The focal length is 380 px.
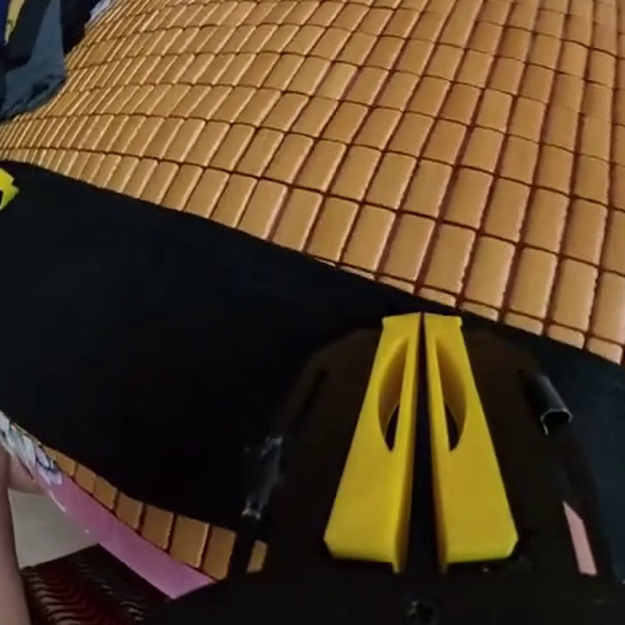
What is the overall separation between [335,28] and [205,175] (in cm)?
17.3

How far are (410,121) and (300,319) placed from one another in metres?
0.154

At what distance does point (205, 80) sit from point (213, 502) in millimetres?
330

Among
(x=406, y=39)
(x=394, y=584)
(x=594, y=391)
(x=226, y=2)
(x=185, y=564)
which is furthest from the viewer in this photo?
(x=226, y=2)

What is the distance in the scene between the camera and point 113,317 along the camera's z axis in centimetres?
25.4

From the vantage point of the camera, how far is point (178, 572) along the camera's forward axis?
212 millimetres

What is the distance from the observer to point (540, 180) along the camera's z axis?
7.63 inches

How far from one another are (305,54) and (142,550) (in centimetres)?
39.4

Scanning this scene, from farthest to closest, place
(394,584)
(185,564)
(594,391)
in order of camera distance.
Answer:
(185,564)
(594,391)
(394,584)

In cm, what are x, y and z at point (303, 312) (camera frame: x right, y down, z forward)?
(-0.5, 0.0, 21.2)

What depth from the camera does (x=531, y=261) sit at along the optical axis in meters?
0.184

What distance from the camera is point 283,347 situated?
0.211 metres

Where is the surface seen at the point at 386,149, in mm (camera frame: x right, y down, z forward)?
(44, -109, 234)

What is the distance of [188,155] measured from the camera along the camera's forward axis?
28.0cm

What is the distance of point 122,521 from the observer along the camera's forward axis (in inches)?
9.06

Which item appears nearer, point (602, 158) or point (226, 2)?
point (602, 158)

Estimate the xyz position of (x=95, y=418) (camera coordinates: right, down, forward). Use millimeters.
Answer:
(-156, 70, 245)

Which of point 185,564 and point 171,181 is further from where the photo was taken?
point 171,181

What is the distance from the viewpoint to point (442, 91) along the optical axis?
0.769ft

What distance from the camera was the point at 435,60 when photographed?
0.243 metres

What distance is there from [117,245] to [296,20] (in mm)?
249

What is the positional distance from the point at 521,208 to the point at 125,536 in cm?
34.3

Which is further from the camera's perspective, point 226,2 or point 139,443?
point 226,2
